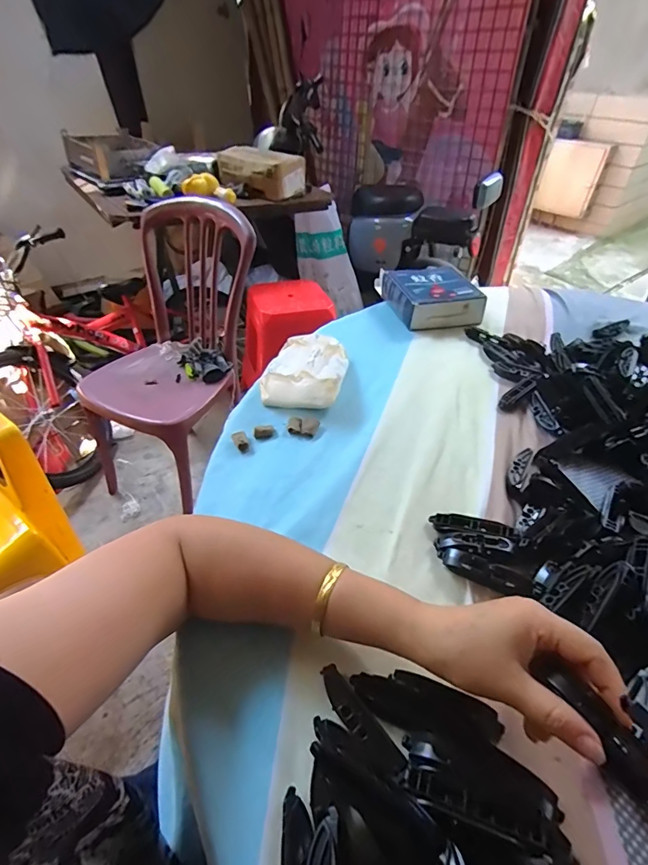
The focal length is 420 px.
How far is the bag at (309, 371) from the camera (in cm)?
58.5
